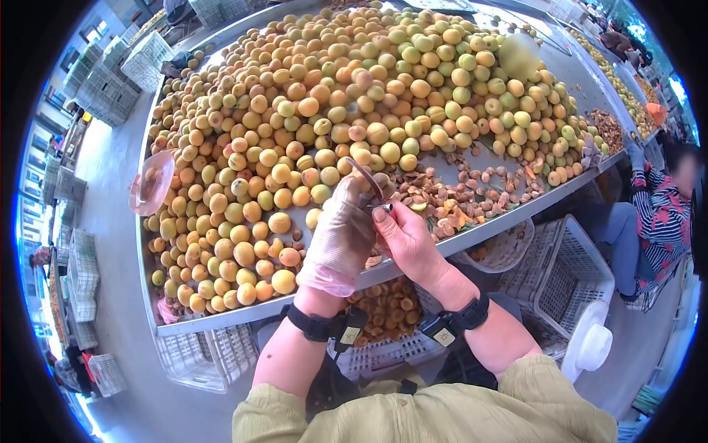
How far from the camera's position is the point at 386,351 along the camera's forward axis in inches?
24.33

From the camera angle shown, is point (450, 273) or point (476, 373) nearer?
point (450, 273)

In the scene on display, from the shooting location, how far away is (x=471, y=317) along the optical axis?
10.02 inches

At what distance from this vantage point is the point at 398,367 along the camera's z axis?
0.496m

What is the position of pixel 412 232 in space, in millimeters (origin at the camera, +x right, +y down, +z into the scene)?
(57, 11, 267)

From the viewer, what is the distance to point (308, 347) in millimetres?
253

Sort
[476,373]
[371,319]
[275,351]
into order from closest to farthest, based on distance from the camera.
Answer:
[275,351] → [476,373] → [371,319]

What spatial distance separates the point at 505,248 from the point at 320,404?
27.47 inches

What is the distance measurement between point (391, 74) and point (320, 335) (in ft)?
1.747

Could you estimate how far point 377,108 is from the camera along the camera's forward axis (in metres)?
0.444

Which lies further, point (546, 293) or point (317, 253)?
point (546, 293)

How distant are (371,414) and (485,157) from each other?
0.543 m

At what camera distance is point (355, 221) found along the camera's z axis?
29.5cm

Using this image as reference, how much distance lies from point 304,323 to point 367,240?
5.29 inches

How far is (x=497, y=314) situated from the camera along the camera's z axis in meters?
0.255

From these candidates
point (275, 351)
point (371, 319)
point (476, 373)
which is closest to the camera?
point (275, 351)

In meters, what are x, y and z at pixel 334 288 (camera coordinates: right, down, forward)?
(-0.035, 0.077, 0.261)

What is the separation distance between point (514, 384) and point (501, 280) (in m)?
0.685

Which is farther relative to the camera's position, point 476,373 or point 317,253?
point 476,373

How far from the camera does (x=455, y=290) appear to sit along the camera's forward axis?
0.261 metres

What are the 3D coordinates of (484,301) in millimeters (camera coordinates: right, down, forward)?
(161, 105, 262)

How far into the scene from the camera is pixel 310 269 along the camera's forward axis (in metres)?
0.266

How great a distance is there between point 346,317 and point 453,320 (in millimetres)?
145
